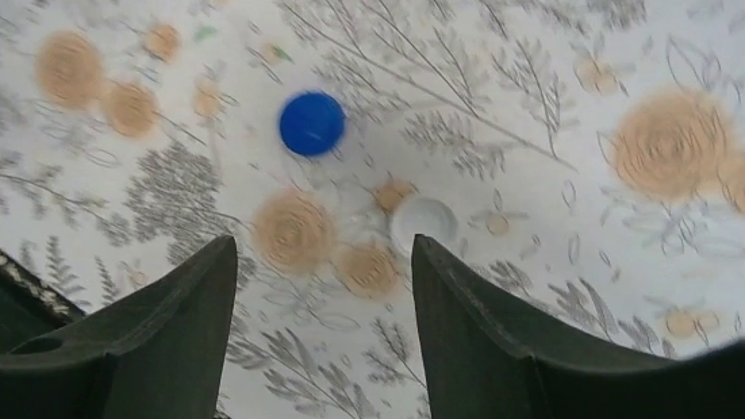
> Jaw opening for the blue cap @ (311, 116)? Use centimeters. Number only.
3.0
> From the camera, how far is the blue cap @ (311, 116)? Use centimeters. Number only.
24.1
